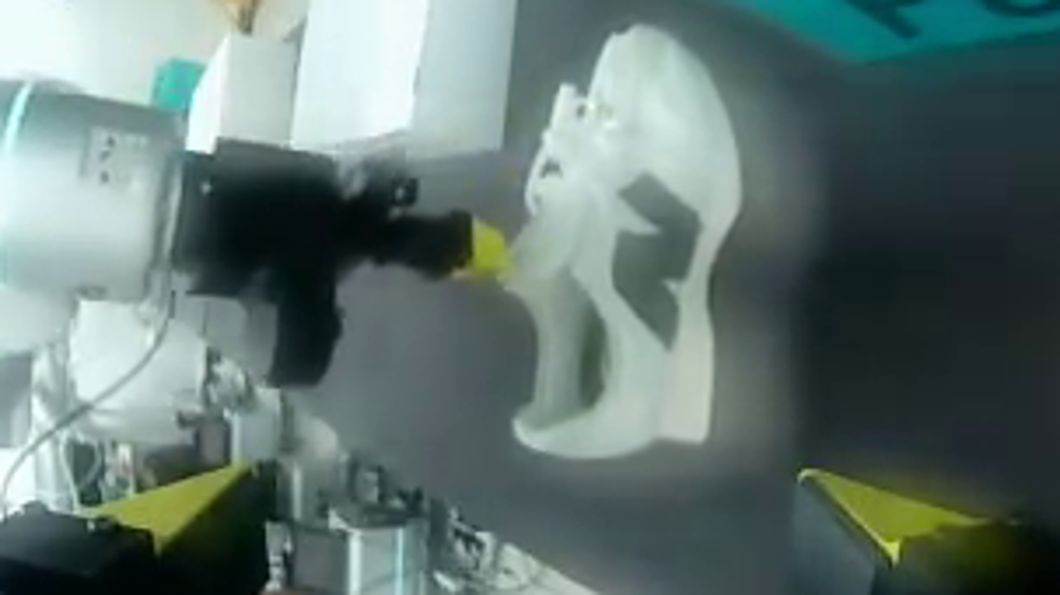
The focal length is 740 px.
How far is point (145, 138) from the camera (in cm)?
29.6
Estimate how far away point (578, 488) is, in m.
0.563
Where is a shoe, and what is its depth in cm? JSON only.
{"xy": [634, 180], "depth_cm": 45.9}
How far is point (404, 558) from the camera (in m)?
2.103
